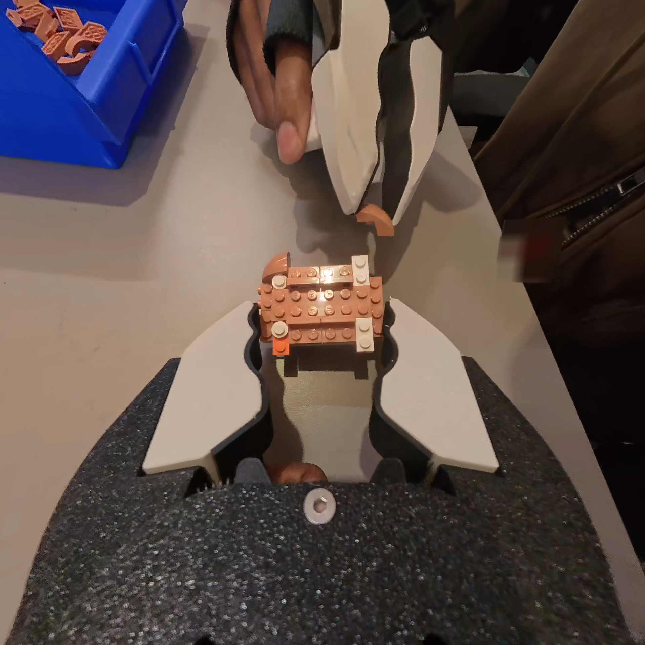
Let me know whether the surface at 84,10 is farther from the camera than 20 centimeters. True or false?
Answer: true
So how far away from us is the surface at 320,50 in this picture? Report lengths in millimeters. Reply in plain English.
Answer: Relative to the camera, the surface at 320,50 sits at a depth of 104 millimeters.
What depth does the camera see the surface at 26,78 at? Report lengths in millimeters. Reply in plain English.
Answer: The surface at 26,78 has a depth from the camera of 135 millimeters.
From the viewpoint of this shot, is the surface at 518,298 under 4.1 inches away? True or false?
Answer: false
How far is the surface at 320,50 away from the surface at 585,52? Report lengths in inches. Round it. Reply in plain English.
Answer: The surface at 585,52 lies at a distance from the surface at 320,50 of about 8 inches.
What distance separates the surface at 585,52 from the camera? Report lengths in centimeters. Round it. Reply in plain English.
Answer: Measured from the camera, the surface at 585,52 is 18 centimeters away.
